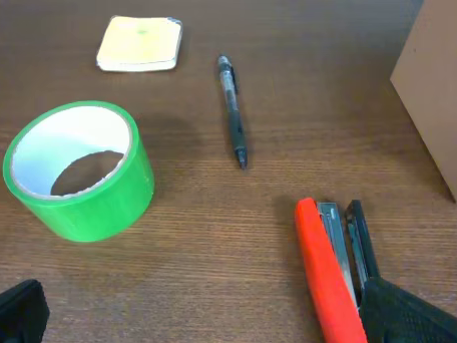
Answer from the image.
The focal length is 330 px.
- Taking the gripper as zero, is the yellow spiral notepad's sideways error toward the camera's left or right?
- left
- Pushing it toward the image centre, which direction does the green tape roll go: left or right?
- right
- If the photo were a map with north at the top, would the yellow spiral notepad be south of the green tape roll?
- no
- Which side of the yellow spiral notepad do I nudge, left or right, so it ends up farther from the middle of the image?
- right
